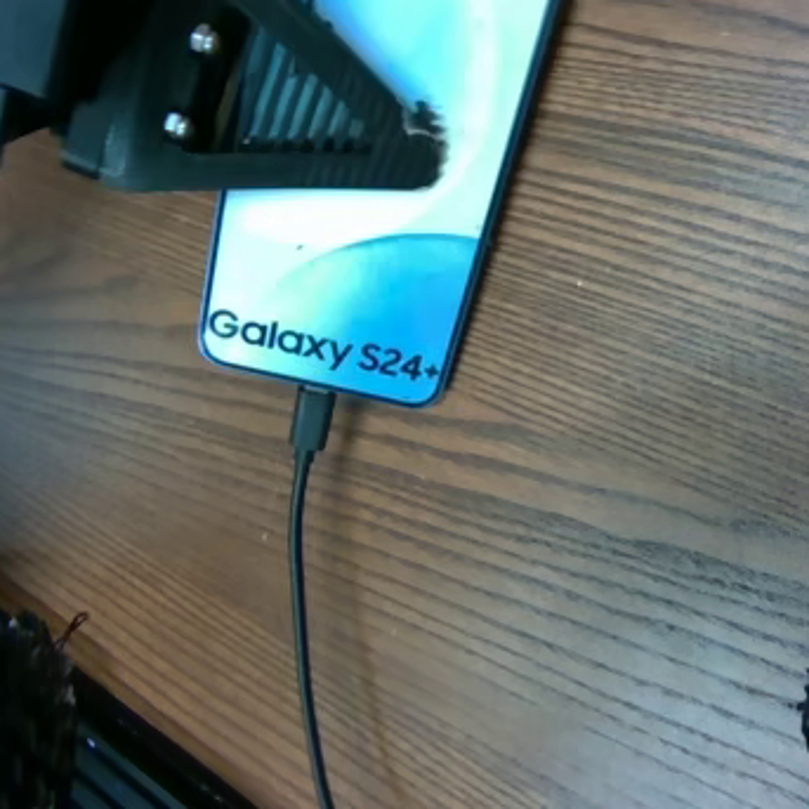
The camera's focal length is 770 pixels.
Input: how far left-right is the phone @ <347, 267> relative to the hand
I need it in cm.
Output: Close to 3.4 cm left.
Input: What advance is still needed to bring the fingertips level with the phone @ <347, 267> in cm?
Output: About 14.8 cm.
